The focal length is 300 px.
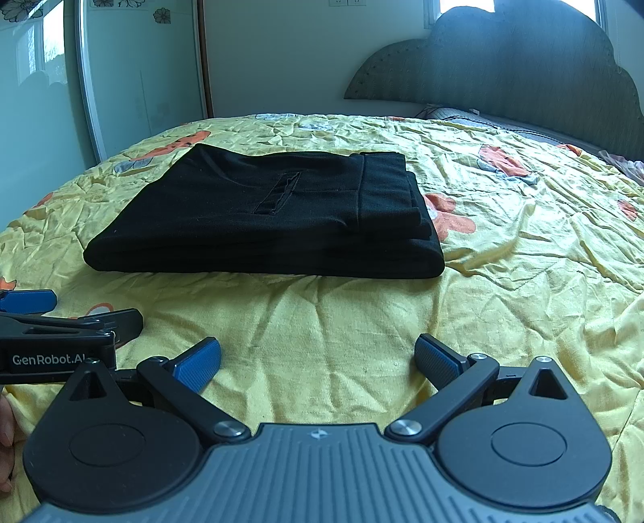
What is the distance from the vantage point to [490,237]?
22.5cm

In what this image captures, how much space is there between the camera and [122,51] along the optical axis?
718 mm

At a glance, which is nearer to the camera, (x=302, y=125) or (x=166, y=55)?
(x=302, y=125)

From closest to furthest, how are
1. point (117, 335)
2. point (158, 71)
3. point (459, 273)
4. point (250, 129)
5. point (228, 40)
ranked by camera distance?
point (117, 335)
point (459, 273)
point (250, 129)
point (158, 71)
point (228, 40)

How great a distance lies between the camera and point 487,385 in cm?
7.0

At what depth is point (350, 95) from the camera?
1.26 m

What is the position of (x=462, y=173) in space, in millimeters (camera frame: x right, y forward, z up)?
(185, 345, 125)

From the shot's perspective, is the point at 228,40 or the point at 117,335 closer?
the point at 117,335

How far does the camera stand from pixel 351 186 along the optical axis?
23.8cm

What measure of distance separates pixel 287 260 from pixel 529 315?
16.3 centimetres

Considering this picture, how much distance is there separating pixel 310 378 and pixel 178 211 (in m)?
0.17

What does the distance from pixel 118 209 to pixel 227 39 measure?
4.685ft

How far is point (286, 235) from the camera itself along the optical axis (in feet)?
0.60

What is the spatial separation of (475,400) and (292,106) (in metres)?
1.55

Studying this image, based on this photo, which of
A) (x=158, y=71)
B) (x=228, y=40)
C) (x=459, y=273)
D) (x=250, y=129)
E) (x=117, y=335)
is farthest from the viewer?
(x=228, y=40)

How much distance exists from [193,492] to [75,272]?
26.1cm

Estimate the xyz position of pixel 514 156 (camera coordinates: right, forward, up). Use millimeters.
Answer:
(364, 446, 211)

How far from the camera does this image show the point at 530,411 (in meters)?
0.05

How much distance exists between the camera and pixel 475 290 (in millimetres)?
178

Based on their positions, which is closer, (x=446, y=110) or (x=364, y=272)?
(x=364, y=272)

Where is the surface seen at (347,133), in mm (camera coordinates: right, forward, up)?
(50, 504, 246)

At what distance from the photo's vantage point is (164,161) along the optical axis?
0.41 metres

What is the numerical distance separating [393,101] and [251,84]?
0.72m
